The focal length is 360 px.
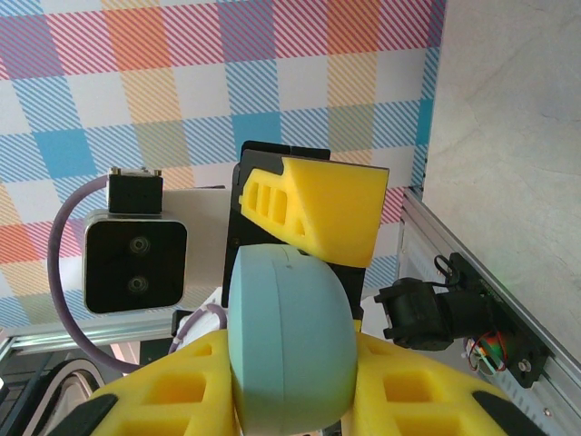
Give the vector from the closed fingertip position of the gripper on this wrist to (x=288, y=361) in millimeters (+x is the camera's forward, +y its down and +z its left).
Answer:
(-22, -7, 1)

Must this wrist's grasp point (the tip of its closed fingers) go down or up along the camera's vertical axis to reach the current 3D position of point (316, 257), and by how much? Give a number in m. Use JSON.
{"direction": "up", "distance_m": 0.025}

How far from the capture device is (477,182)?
0.487m

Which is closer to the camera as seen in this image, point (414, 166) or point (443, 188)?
point (443, 188)

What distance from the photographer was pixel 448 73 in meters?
0.530

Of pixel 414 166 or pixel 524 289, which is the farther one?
pixel 414 166

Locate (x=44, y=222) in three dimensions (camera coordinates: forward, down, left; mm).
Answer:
(701, 6, 481)

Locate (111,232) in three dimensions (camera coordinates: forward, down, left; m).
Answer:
(0.145, 0.005, 0.071)

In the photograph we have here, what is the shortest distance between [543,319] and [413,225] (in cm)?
33.7

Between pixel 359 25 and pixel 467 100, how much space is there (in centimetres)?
22.5

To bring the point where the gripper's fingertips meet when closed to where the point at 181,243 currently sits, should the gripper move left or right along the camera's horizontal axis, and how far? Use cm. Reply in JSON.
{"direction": "left", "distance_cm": 4.8}

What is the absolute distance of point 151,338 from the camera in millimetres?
841

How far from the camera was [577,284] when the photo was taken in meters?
0.340

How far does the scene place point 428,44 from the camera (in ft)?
2.008

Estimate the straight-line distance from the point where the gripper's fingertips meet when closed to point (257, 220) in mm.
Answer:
56

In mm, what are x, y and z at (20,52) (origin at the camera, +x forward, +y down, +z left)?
(559, -264, 420)

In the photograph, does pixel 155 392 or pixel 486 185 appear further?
pixel 486 185

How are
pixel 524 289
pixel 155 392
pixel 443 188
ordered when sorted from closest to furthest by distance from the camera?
1. pixel 155 392
2. pixel 524 289
3. pixel 443 188

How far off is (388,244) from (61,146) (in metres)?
0.680

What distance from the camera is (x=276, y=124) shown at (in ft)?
2.138

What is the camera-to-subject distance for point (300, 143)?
0.672 metres

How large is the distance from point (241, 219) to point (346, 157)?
55.8 centimetres

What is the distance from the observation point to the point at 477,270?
0.504 meters

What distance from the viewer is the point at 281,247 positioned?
9.8 centimetres

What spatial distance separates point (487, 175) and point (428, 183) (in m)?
0.171

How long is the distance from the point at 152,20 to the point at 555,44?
1.754 feet

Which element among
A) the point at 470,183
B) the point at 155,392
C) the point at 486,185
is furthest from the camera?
the point at 470,183
